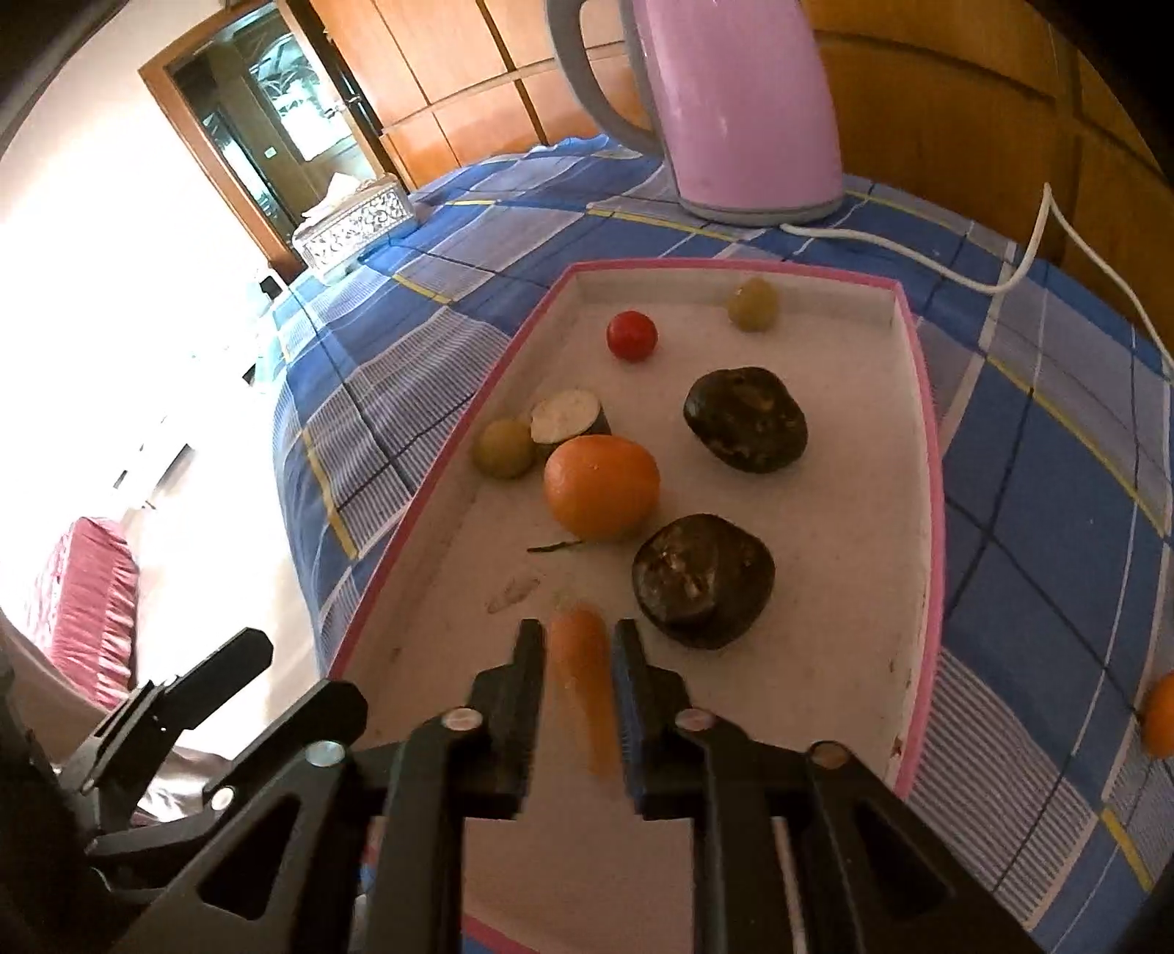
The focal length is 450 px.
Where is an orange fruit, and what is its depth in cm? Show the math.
Position in the image: (601, 481)
Edges: (544, 488), (659, 488)
Size in pixels = 659 - 544 = 115 px
Real size: about 4.0 cm
Distance from the camera = focal length * real size / size in pixels = 450 * 4.0 / 115 = 15.7 cm
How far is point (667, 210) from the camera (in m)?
0.312
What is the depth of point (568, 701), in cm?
14.4
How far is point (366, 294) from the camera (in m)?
0.431
